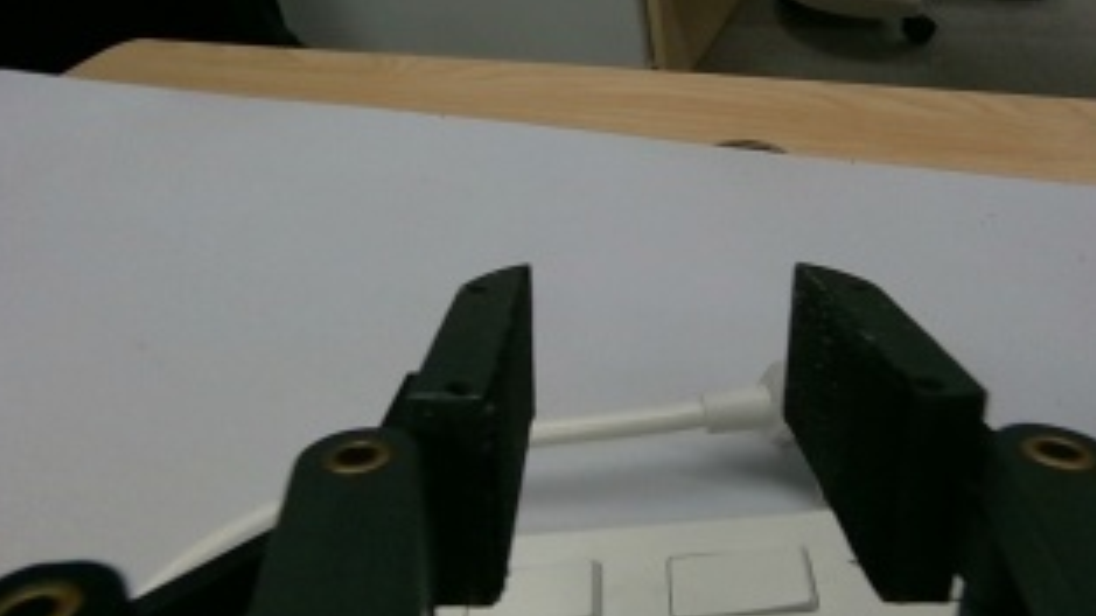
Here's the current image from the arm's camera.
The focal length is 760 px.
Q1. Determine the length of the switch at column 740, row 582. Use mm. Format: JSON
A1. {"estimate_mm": 29}

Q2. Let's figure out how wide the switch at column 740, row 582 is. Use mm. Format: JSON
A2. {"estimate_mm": 12}

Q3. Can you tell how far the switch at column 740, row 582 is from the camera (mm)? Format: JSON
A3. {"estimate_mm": 157}

